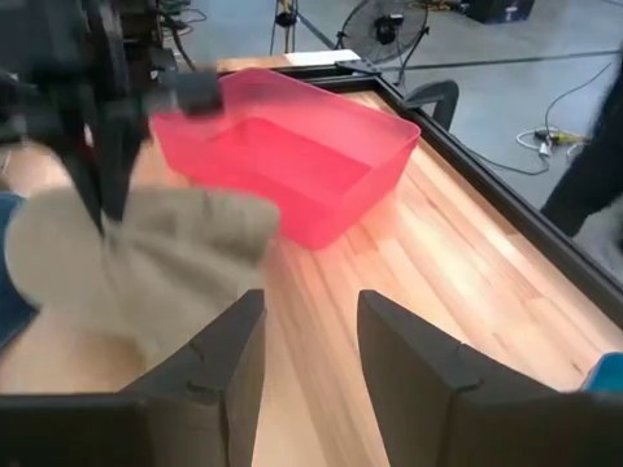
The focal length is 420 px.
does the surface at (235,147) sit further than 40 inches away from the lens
no
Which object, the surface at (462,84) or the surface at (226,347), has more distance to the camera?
The surface at (462,84) is more distant.
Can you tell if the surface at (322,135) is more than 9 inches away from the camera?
yes
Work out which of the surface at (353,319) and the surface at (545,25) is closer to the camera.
The surface at (353,319) sits closer.
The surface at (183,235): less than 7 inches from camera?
no
